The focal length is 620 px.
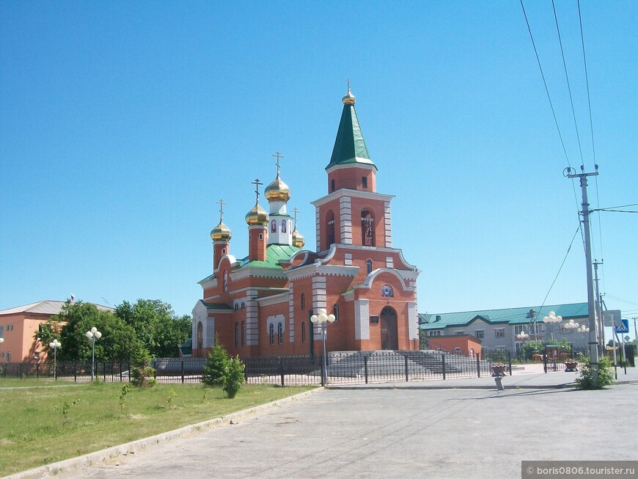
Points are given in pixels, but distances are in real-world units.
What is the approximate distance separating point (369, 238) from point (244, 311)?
36.4ft

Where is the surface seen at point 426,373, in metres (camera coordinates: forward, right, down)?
(29.91, 5.22, 6.48)

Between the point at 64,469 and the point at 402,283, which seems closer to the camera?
the point at 64,469

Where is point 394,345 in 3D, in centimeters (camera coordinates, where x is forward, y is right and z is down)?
(3516, 429, 607)

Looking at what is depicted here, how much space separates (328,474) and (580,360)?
16079 millimetres

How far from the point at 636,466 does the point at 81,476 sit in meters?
6.90

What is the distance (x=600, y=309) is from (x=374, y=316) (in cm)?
1334

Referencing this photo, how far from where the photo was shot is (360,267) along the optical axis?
36.0 m

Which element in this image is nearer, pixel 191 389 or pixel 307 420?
pixel 307 420

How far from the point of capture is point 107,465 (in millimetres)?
8680

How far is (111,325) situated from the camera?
4522 cm

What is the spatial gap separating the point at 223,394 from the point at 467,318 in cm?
5502

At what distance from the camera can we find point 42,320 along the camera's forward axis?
55.4 m

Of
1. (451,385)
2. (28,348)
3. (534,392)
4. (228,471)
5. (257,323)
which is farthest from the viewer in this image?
(28,348)

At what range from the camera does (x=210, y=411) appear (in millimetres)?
14547

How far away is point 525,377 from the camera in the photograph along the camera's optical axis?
26578 mm

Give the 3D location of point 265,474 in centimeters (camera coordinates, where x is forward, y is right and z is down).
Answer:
(763, -66, 292)

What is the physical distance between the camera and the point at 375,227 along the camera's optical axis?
123 ft

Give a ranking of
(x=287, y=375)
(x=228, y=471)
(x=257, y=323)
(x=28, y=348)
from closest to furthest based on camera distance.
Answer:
(x=228, y=471) → (x=287, y=375) → (x=257, y=323) → (x=28, y=348)

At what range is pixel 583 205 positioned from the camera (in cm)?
2052

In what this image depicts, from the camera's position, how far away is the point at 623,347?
102ft

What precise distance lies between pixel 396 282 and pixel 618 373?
40.7ft

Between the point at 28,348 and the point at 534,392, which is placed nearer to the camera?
the point at 534,392
